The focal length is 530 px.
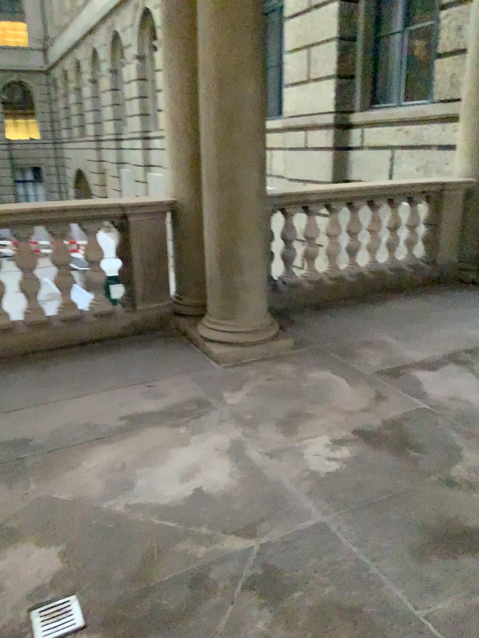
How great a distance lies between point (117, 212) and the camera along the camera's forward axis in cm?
372

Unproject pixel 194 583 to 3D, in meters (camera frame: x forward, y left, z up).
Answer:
(1.72, 0.14, -0.88)

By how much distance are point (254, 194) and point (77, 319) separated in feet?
5.09

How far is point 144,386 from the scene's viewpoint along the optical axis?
3137 millimetres

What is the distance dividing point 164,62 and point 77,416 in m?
2.42

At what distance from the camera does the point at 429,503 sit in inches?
81.4

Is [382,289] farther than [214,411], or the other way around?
[382,289]

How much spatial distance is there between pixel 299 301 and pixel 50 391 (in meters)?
2.25

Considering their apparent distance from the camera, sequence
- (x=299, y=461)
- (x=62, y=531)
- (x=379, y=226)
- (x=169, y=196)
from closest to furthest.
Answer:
(x=62, y=531), (x=299, y=461), (x=169, y=196), (x=379, y=226)

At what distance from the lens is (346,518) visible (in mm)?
2006

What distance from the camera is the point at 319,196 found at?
4.45m

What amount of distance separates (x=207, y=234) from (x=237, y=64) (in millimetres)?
1001

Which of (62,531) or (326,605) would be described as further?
(62,531)

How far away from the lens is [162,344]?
3.76m

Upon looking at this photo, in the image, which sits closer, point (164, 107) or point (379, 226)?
point (164, 107)

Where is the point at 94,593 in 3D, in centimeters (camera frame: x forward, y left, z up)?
(170, 46, -90)

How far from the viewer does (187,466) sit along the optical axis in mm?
2357

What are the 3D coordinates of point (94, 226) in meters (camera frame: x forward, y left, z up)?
(3.71, 1.01, 0.60)

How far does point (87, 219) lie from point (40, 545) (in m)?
2.33

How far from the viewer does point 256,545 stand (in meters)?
1.88

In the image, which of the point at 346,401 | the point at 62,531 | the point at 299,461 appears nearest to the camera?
the point at 62,531

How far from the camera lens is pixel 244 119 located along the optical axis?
3.13 meters

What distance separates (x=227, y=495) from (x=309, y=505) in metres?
0.33
